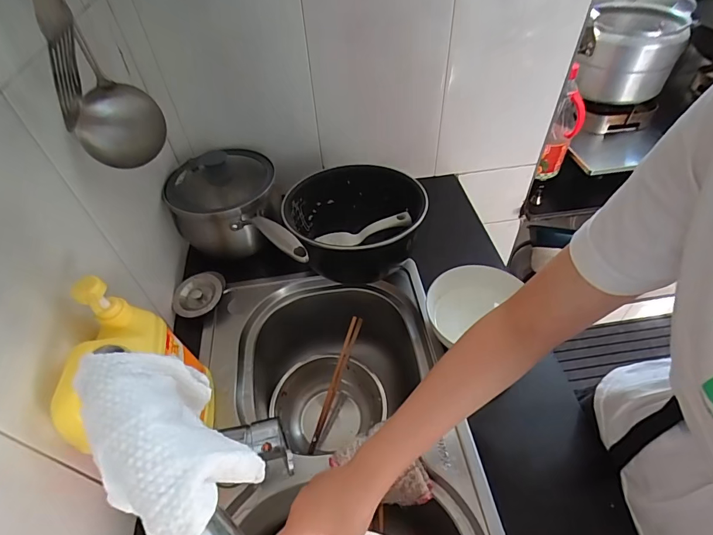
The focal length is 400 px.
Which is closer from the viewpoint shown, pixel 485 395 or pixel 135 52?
pixel 485 395

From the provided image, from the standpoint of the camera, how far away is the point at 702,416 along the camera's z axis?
0.273 meters

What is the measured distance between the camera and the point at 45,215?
0.428 meters

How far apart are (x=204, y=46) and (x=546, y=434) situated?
91.8 centimetres

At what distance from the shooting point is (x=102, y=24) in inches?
21.31

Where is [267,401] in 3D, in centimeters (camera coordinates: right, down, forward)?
(-15.1, 22.8, 67.7)

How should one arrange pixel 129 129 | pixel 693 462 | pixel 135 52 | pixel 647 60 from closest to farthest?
pixel 693 462 < pixel 129 129 < pixel 135 52 < pixel 647 60

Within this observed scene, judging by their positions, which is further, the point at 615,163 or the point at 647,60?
the point at 615,163

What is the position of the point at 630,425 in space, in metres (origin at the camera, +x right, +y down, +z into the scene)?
(0.303, 0.174, 0.438)

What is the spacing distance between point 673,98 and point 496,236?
29.46 inches

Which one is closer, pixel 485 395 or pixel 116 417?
pixel 116 417

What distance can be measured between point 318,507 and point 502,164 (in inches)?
33.12

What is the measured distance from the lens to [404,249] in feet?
2.110

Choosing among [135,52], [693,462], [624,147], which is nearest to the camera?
[693,462]

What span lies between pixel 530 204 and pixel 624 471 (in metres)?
0.693

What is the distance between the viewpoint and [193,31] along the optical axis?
76.2 cm

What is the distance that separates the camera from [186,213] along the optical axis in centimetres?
63.7

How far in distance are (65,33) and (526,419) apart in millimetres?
678

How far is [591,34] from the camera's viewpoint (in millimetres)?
909

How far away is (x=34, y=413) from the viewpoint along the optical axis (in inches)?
13.82

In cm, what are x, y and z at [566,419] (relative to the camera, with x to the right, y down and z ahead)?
(29.2, 21.1, 55.0)

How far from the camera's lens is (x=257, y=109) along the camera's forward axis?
3.361ft

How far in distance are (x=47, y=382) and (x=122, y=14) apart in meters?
0.511
